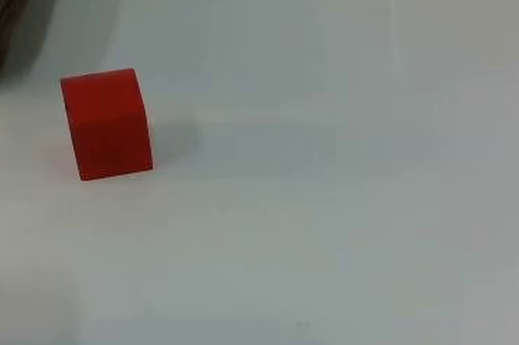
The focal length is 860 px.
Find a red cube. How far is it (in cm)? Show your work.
Location: (106, 123)
Edge pixels: (98, 72), (117, 175)
Span in the image = √((117 − 98)² + (175 − 72)²) = 105 px
Physical span ≈ 6.6 cm
Depth = focal length × physical span / span in the image = 860 × 6.6 / 105 = 54.1 cm
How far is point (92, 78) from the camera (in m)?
0.55
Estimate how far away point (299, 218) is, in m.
0.54
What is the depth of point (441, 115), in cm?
59.6
